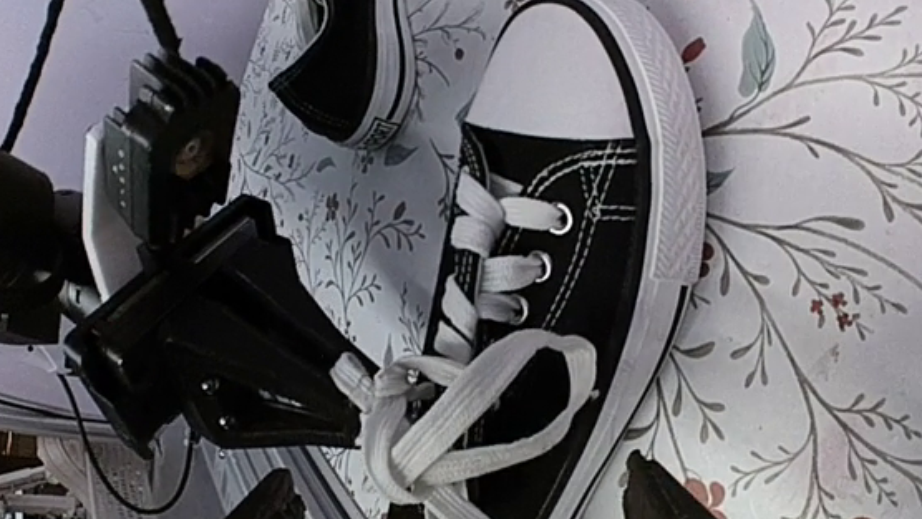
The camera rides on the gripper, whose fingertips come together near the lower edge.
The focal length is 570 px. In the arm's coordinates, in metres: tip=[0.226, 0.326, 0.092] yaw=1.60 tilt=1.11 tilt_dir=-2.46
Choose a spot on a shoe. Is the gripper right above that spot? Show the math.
Shoe: pixel (349, 83)
Going straight down, the gripper lands at: (691, 448)
Offset right in the image: about -0.143 m
Offset up in the image: about 0.175 m
Image right, in the arm's axes = (cos(yaw), sin(yaw)) = (cos(1.60), sin(1.60)) = (-0.029, 1.000)
Image up, in the arm's axes = (-sin(yaw), cos(yaw)) = (-1.000, -0.029)
Move = offset right * image right + offset up * image up = -0.143 * (-0.029, 1.000) + 0.175 * (-1.000, -0.029) = (-0.171, -0.148) m
New position = tip + move = (0.226, 0.326) + (-0.171, -0.148) = (0.055, 0.178) m
Length of the move = sqrt((-0.171)^2 + (-0.148)^2) = 0.226 m
Lined up (within 0.02 m)? 0.226 >= 0.02, so no
